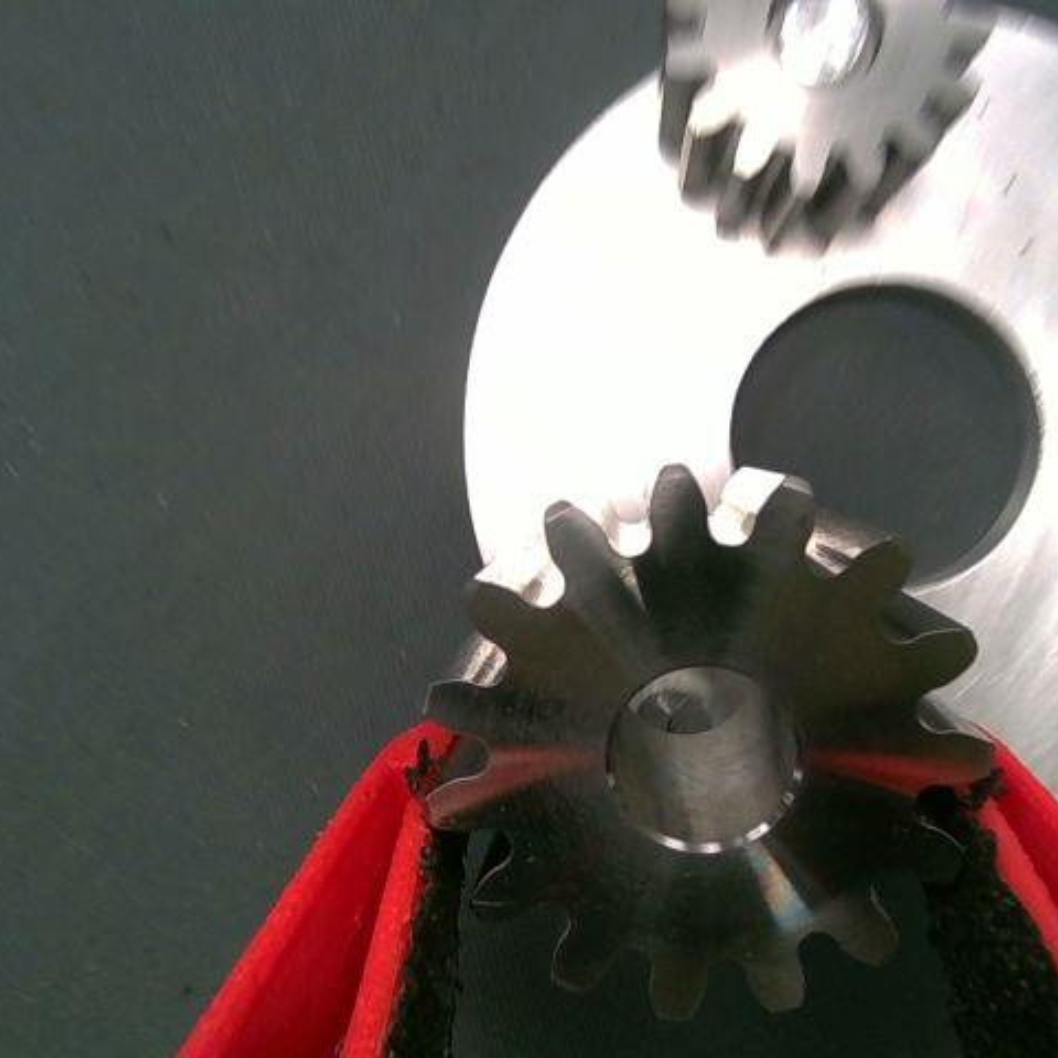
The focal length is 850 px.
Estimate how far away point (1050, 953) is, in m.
0.07
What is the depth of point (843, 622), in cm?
7.1
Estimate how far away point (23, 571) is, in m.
0.15
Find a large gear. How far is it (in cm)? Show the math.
Pixel: (657, 814)
Opposite edges: (639, 947), (792, 478)
Span in pixels = √((792 − 639)² + (947 − 478)²) = 493 px
True span ≈ 4.4 cm
Depth = focal length × true span / span in pixels = 850 × 4.4 / 493 = 7.6 cm
